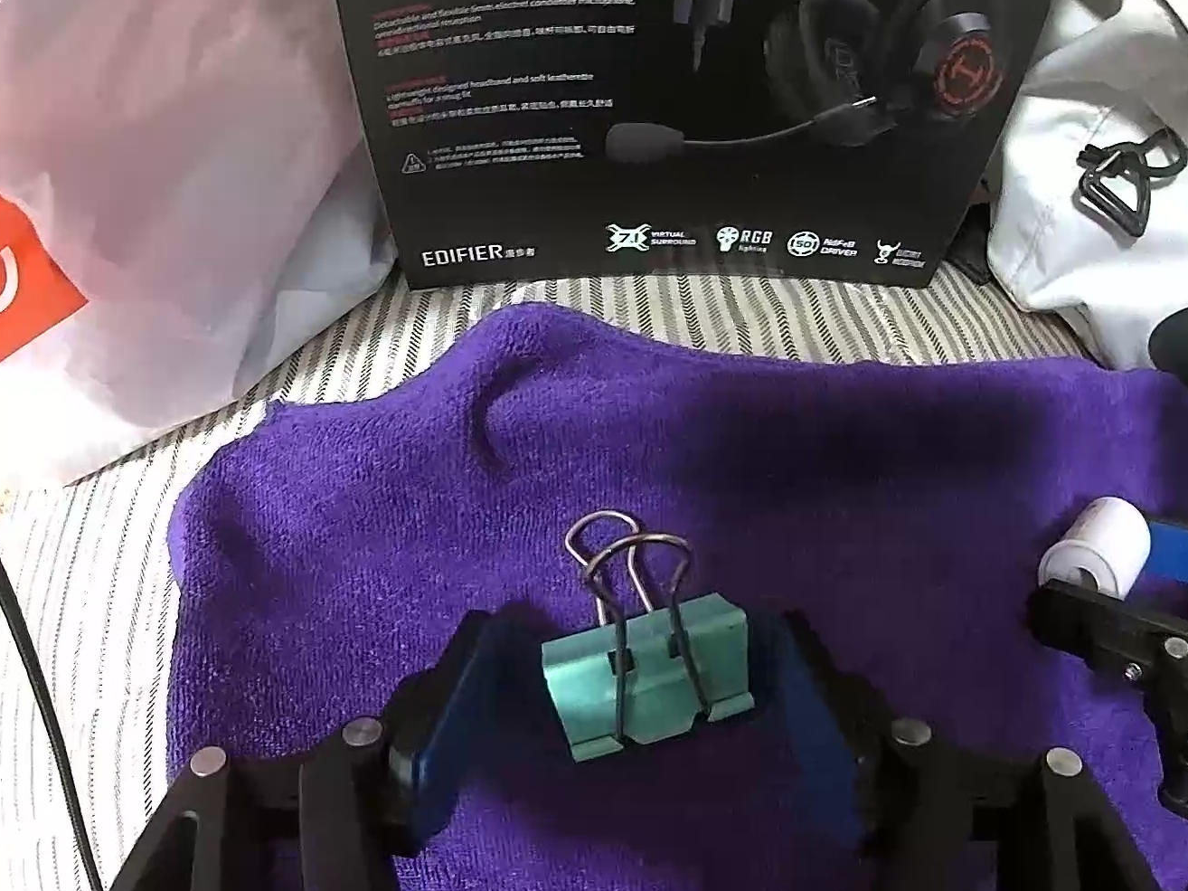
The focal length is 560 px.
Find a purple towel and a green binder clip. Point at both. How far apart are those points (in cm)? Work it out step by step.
Purple towel: pixel (662, 883), depth: about 9.7 cm
Green binder clip: pixel (636, 679), depth: about 10.4 cm
Gap in the image plane: about 4.8 cm
Depth gap = 10.4 - 9.7 = 0.7 cm
Straight-line distance = sqrt(gap in the image plane^2 + depth gap^2) = sqrt(4.8^2 + 0.7^2) = 4.9 cm
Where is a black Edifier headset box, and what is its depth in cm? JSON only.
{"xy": [611, 62], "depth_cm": 12.0}
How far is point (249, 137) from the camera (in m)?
0.099
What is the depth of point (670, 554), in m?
0.132
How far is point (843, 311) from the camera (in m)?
0.192
